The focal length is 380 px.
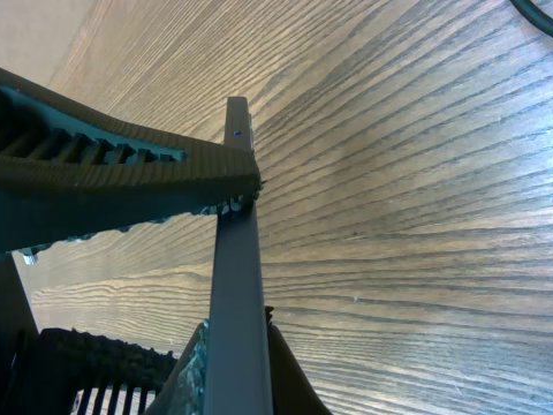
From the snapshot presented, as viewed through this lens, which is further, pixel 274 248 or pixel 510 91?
pixel 274 248

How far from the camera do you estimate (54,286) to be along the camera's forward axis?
647mm

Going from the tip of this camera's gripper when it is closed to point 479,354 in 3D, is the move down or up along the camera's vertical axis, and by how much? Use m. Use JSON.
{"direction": "down", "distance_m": 0.032}

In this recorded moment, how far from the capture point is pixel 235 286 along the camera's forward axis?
0.072 m

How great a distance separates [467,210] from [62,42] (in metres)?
0.629

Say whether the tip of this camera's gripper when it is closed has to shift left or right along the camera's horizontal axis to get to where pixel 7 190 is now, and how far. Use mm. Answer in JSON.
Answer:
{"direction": "left", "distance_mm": 30}

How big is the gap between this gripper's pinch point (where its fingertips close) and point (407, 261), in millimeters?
128

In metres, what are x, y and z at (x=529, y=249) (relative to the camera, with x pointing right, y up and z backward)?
(0.105, -0.018, -0.163)

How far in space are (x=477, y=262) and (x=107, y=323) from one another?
0.452 m

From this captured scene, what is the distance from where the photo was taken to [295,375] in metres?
0.066

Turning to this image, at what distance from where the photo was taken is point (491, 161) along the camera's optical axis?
0.171 metres

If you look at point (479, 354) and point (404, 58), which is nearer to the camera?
point (479, 354)

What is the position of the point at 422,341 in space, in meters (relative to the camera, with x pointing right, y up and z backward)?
(0.073, -0.068, -0.194)

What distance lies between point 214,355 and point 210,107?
277 mm

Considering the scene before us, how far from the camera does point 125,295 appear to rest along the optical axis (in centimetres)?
43.7

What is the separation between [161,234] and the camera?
37.3cm

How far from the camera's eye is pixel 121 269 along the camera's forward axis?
44.4 centimetres

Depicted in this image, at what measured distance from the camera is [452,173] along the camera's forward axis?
18.3 cm

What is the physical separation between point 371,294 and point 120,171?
18.0 centimetres

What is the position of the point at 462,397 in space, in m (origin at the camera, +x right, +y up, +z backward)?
(0.087, -0.089, -0.182)

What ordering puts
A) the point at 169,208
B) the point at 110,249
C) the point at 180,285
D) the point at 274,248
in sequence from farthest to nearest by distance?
1. the point at 110,249
2. the point at 180,285
3. the point at 274,248
4. the point at 169,208

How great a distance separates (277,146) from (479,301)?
15.0 cm

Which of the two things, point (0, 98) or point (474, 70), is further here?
point (474, 70)

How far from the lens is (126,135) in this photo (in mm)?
76

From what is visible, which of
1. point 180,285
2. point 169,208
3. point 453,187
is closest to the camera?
point 169,208

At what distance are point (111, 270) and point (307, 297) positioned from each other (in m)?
0.322

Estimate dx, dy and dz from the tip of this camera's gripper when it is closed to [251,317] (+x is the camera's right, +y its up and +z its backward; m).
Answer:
(0.003, 0.015, 0.028)
